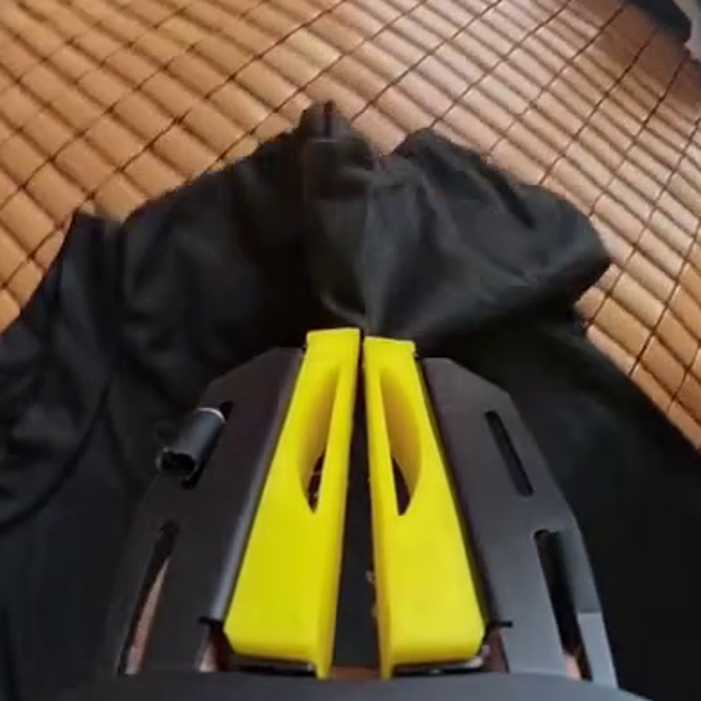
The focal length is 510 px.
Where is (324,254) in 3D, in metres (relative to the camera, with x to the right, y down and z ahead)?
(-0.014, -0.051, 0.265)

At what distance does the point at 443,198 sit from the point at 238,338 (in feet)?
0.479

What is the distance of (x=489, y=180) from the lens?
0.991 ft

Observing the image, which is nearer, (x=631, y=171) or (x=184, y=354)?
(x=184, y=354)

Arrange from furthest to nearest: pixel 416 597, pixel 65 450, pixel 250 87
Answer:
pixel 250 87, pixel 65 450, pixel 416 597

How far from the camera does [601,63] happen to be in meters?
0.381

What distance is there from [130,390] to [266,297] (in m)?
0.088

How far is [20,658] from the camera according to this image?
0.207 metres

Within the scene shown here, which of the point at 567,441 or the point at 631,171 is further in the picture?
the point at 631,171

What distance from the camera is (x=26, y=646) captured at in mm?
210

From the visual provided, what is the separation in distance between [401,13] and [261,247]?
25.1 cm

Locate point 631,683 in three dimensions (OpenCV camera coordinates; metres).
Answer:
(0.176, 0.214, 0.252)

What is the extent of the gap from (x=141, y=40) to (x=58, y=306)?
210mm

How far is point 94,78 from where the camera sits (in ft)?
0.974

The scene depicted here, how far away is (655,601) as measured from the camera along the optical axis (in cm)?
26.9

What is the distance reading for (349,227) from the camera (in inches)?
10.53

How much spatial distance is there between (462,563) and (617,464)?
0.865 ft

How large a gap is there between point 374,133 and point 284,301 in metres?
0.141

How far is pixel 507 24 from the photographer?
0.374m

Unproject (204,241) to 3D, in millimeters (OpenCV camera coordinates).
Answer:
(-81, -59, 268)

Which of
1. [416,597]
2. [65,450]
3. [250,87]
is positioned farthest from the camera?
[250,87]

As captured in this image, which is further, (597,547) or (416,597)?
(597,547)

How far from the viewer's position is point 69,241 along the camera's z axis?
26.3 centimetres
